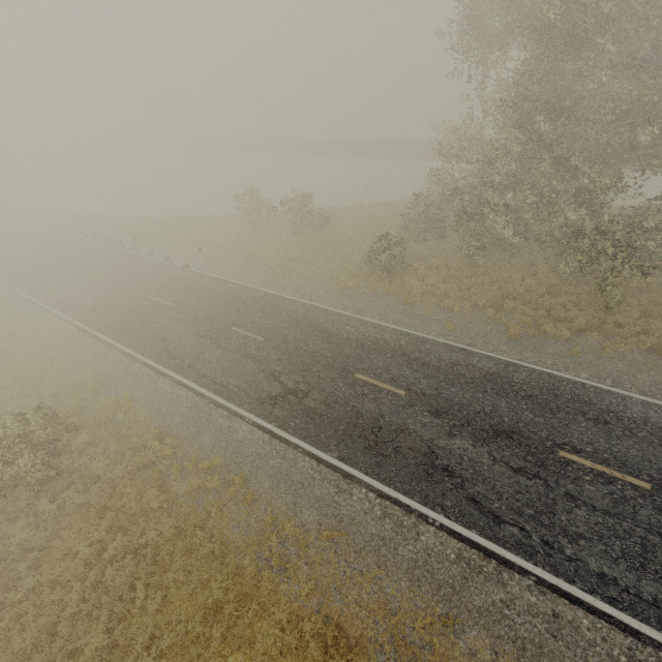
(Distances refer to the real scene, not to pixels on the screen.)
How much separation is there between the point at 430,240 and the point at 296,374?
44.0ft

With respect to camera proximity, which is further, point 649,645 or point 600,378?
point 600,378

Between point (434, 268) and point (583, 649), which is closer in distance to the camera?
point (583, 649)

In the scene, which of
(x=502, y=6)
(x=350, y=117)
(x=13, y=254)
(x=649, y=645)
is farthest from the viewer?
(x=350, y=117)

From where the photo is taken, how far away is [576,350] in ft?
44.5

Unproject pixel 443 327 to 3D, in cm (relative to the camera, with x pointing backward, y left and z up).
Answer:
(-1591, -539, 17)

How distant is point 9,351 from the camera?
736 inches

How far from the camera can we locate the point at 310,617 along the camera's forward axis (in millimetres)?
8492

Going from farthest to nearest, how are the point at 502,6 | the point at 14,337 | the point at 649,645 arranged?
the point at 14,337
the point at 502,6
the point at 649,645

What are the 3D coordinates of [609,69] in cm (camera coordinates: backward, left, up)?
(-1241, -1045, 980)

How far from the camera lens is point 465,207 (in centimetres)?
1761

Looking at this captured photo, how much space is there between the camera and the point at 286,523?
9641mm

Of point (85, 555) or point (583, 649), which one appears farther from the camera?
point (85, 555)

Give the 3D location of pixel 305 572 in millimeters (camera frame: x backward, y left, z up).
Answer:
(-9148, 700, -6676)

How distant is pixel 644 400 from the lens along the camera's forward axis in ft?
38.1

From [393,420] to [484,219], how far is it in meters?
10.7

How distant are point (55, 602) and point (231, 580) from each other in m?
5.31

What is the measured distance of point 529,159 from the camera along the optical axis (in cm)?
1515

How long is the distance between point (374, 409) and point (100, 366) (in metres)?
14.0

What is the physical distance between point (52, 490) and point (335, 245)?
62.7ft
